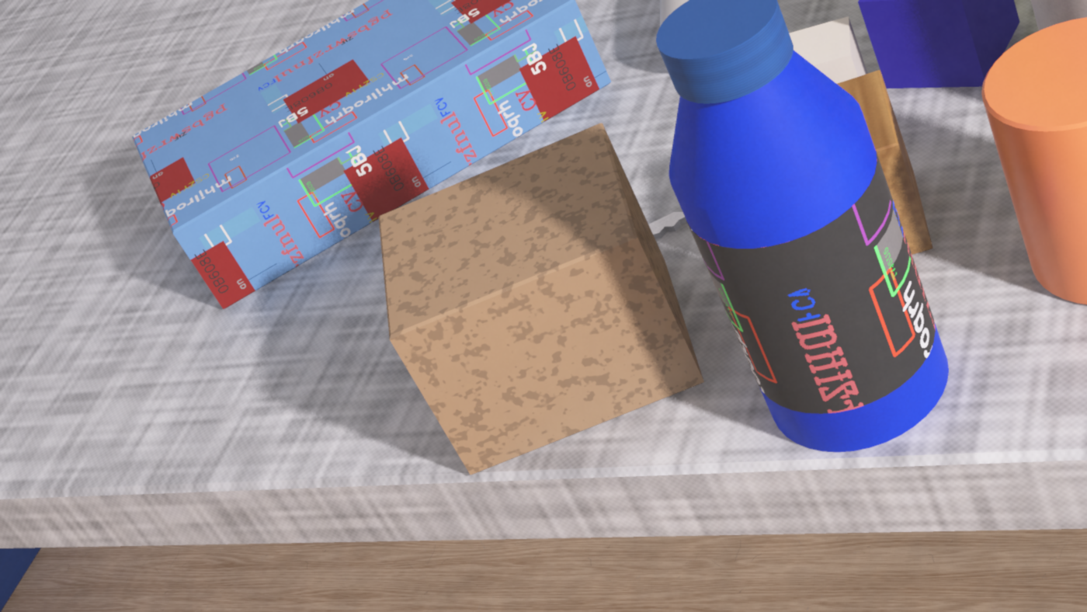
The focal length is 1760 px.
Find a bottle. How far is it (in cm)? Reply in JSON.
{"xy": [798, 230], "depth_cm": 42.2}
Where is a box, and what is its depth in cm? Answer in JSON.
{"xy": [357, 126], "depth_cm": 62.9}
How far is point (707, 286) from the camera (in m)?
0.54
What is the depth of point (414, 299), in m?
0.50
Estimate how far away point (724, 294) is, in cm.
45.0
